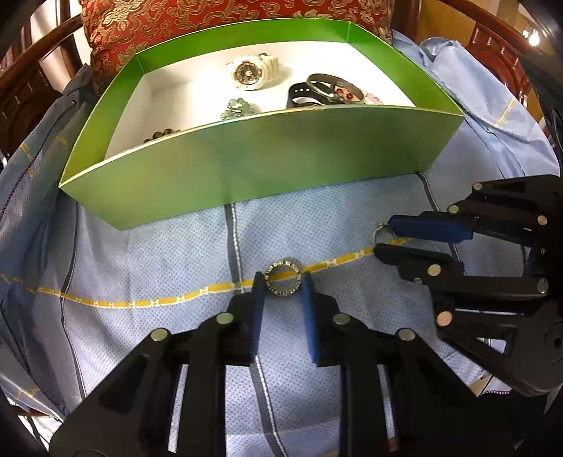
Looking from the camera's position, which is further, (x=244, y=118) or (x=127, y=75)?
(x=127, y=75)

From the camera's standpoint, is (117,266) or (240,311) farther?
(117,266)

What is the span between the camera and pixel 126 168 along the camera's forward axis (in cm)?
8.8

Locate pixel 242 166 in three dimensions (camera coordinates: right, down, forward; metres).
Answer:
(-0.021, -0.031, 0.114)

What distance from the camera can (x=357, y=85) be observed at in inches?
8.18

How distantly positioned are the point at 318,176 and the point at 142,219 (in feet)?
0.425

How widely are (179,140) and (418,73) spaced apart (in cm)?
19.0

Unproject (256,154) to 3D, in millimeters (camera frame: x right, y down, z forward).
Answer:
(-13, -36, 108)

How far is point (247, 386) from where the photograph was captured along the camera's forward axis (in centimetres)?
9.7

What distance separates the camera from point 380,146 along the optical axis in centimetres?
12.1

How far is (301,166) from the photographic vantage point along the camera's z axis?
0.125 m

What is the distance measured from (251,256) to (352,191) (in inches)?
3.41

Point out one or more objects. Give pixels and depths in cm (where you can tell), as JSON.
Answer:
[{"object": "white watch", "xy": [251, 71], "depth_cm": 18.5}, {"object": "green charm", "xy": [237, 109], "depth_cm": 17.5}, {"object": "blue cloth", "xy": [147, 253], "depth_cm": 13.3}, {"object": "green box", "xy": [246, 172], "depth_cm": 12.0}, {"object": "gold band ring", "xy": [283, 277]}]

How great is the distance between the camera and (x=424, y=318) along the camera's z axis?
111mm

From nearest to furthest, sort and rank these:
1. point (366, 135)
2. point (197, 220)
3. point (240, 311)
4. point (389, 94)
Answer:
point (240, 311), point (366, 135), point (197, 220), point (389, 94)

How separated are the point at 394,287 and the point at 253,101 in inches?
8.24

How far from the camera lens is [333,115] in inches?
3.63

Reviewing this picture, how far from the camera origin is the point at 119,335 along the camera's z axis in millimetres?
105
